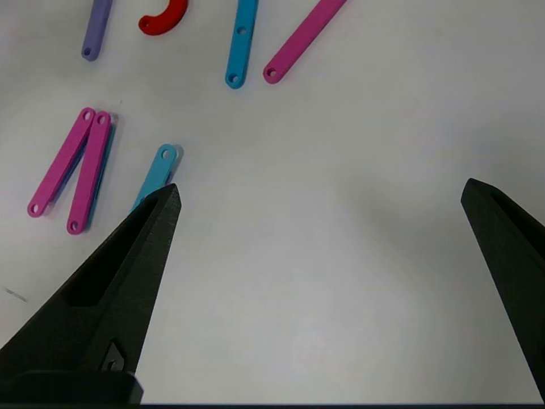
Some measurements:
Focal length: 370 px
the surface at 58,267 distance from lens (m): 0.389
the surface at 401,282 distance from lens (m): 0.283
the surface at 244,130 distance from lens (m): 0.351
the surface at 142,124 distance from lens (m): 0.389
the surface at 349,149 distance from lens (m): 0.317
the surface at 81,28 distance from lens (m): 0.442
